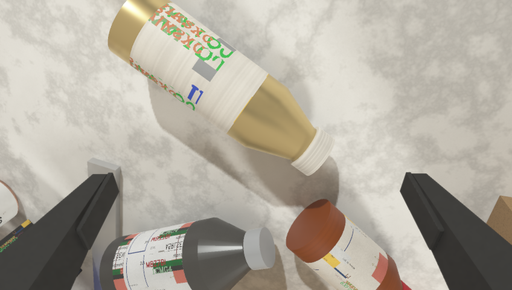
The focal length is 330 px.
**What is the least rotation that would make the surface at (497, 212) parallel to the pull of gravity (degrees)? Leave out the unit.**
0

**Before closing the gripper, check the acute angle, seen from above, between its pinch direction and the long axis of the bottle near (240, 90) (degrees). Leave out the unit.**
34

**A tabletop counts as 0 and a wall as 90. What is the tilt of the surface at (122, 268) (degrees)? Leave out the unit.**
42

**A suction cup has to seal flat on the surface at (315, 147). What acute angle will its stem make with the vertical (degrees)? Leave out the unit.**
35

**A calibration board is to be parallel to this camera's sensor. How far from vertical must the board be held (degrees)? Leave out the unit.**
61

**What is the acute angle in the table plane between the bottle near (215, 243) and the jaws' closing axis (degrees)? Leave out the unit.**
22

